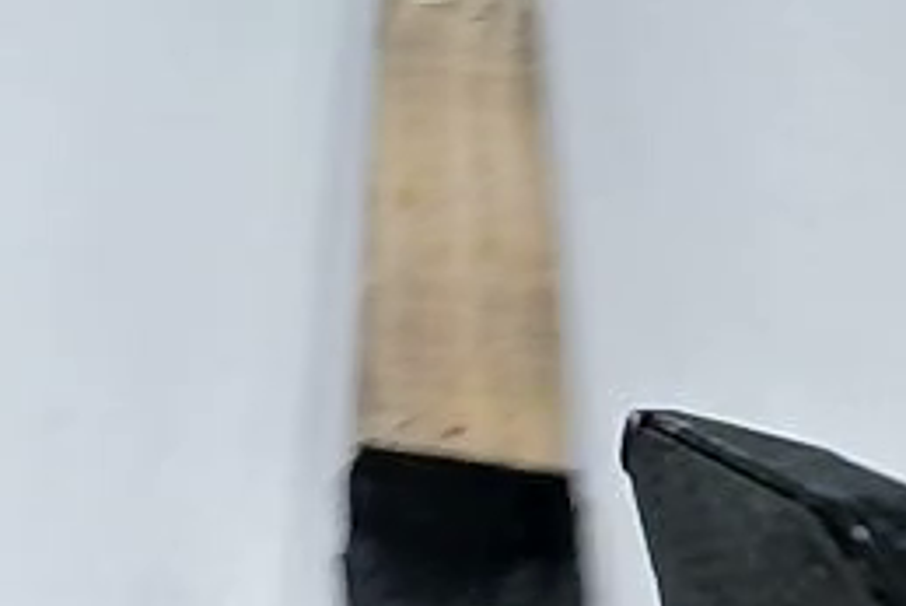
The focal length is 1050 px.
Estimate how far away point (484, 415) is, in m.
0.11
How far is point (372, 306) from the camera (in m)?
0.12
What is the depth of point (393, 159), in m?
0.13
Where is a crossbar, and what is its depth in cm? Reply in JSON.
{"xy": [459, 243], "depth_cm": 12.6}
